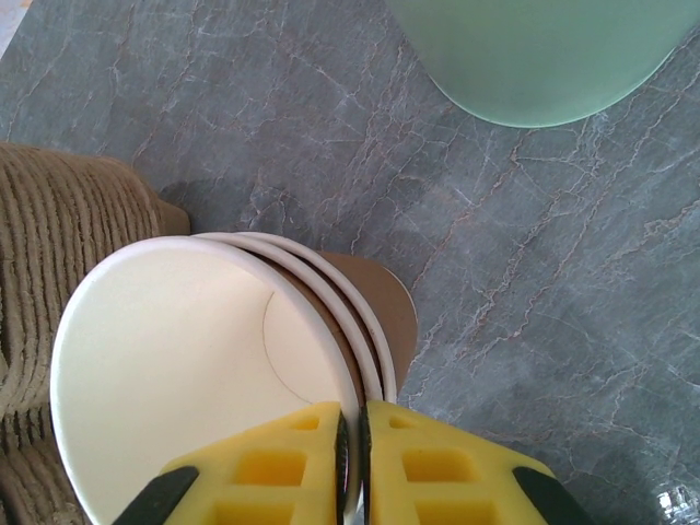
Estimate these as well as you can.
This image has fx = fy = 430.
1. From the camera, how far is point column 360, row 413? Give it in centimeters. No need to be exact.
Approximately 9 centimeters
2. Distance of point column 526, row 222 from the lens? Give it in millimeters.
Approximately 181 millimeters
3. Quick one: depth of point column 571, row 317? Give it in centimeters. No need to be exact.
Approximately 18 centimeters
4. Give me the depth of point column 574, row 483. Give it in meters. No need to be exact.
Approximately 0.18 meters
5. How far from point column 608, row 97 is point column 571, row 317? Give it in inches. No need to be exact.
Approximately 3 inches
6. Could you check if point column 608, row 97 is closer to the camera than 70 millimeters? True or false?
False
